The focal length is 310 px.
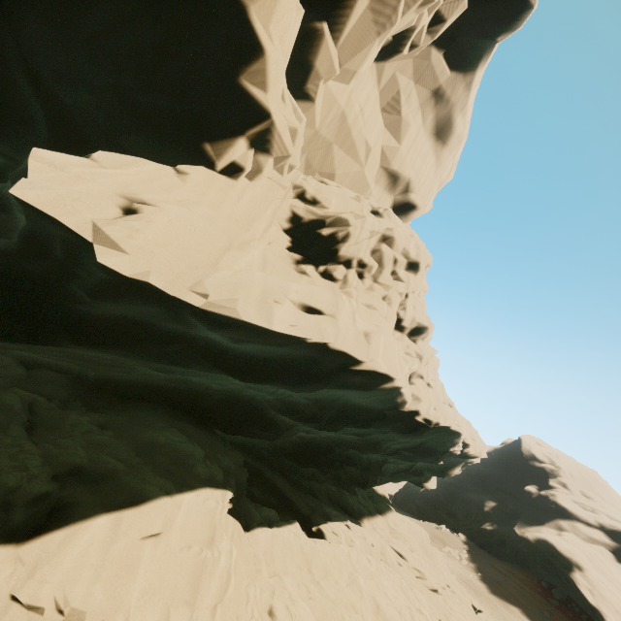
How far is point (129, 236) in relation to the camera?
4.73 meters

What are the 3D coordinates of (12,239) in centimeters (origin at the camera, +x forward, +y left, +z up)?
(546, 524, 125)

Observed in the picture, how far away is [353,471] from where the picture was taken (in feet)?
63.1

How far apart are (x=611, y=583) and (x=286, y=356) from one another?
50.5 m

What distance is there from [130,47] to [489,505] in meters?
64.5

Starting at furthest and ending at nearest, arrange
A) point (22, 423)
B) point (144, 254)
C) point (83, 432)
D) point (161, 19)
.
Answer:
point (83, 432)
point (22, 423)
point (161, 19)
point (144, 254)

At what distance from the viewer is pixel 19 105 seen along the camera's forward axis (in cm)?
726

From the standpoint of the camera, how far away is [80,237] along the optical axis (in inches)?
174

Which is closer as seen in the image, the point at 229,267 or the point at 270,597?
the point at 229,267

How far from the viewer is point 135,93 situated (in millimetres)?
8156

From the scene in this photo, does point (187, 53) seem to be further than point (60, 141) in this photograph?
No

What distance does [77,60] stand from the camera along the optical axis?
307 inches

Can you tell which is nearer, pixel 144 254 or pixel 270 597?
pixel 144 254

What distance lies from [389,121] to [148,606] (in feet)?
78.3

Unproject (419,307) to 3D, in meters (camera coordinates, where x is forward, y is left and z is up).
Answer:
(12.51, -4.40, 0.14)

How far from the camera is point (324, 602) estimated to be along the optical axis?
942cm

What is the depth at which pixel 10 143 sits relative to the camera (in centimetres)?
793

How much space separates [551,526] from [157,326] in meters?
58.1

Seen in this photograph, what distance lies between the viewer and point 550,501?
45.5 m

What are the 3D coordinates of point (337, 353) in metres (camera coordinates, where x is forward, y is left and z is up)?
(6.60, -0.57, -0.92)

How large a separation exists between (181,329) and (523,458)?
68.9m

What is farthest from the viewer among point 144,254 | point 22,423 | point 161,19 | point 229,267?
point 22,423

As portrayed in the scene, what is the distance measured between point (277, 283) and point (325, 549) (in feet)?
36.8
